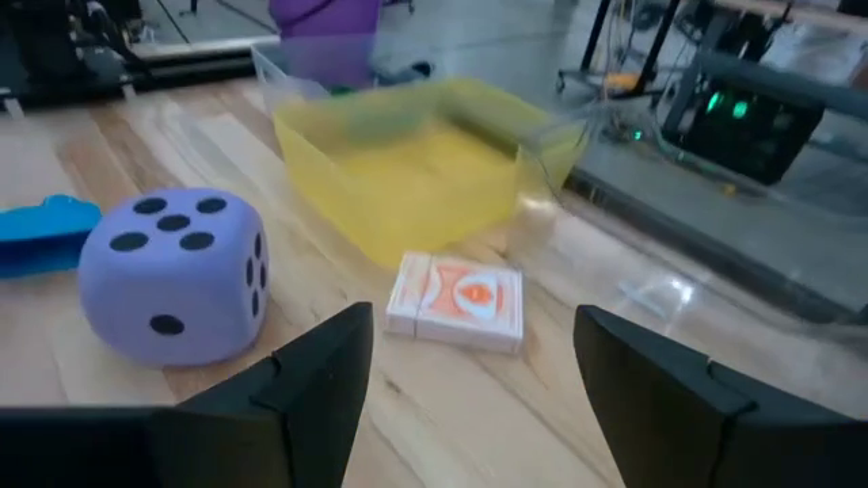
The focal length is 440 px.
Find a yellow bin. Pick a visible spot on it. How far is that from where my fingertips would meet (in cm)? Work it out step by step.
Where the fingertips would meet: at (477, 320), depth ≈ 10.9 cm
Yellow bin: at (404, 153), depth ≈ 50.0 cm
Forward = object depth - fingertip depth = 50.0 - 10.9 = 39.1 cm
Right of the fingertips ≈ -4.4 cm
Down from the fingertips ≈ -12.1 cm
Distance = √(forward² + right² + down²) = √(39.1² + (-4.4)² + (-12.1)²) = 41.2 cm
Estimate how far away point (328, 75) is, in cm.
57.9
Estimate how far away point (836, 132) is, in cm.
287.1
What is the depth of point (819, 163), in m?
2.725
